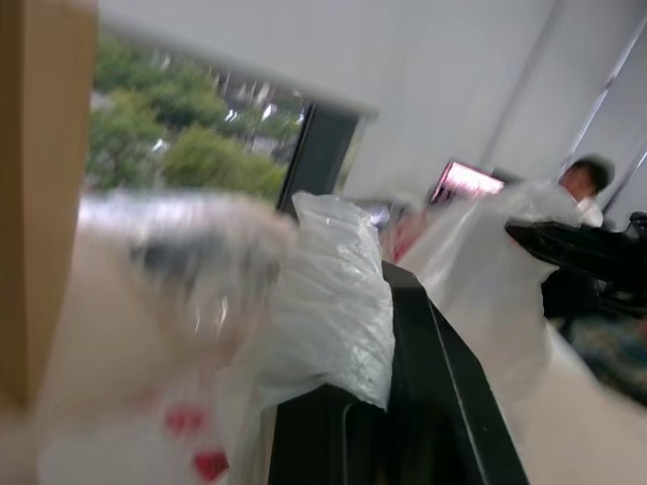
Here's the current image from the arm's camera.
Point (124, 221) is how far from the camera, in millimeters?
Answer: 449 mm or so.
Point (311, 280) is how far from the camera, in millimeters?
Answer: 67 mm or so.
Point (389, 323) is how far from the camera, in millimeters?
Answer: 63 mm or so.
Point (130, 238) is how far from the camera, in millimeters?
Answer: 426 mm or so.
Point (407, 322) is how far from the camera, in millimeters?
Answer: 65 mm or so.
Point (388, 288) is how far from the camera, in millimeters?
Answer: 68 mm or so.
